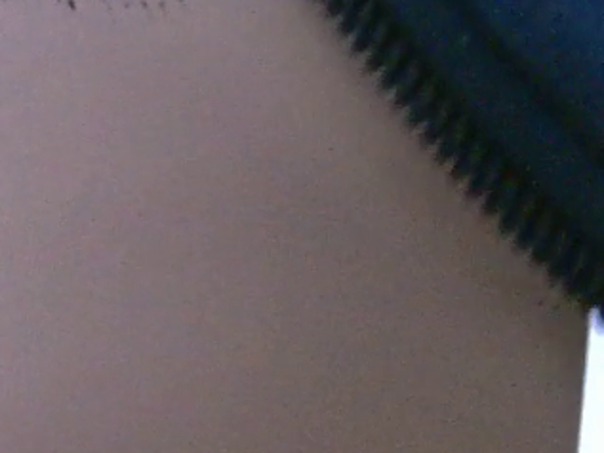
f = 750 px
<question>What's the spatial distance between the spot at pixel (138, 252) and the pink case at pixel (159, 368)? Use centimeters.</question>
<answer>1</answer>
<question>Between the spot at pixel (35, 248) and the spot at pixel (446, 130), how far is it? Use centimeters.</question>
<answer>3</answer>
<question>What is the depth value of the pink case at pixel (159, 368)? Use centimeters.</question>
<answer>6</answer>
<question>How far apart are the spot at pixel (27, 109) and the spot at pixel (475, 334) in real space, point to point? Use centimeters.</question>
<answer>4</answer>
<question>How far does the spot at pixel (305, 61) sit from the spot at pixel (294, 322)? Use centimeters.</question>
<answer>2</answer>
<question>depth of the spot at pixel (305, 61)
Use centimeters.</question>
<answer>6</answer>
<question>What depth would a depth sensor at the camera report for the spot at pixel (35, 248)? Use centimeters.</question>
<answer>5</answer>
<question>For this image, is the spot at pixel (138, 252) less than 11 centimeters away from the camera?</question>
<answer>Yes.</answer>
